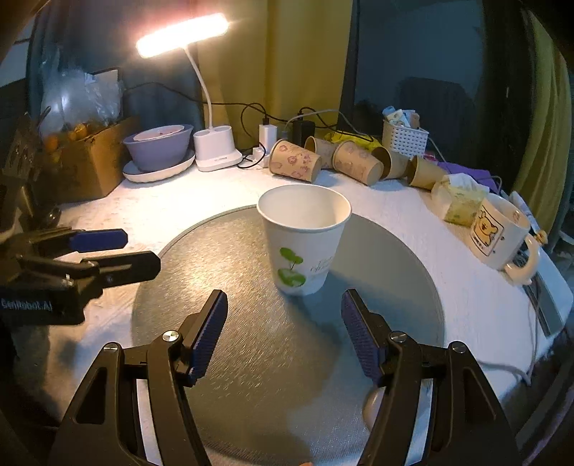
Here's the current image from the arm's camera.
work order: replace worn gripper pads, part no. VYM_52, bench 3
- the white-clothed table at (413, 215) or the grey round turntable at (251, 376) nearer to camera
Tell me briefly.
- Closer: the grey round turntable
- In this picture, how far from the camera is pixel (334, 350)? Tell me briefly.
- I'd estimate 15.3 centimeters.
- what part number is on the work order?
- VYM_52
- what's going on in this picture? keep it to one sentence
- a white cup with a green leaf design sits on a round grey surface on a white table, with black gripper fingers in front and brown cups, a mug, a lamp and other clutter around it.
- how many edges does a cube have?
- twelve edges
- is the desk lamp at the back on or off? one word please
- on
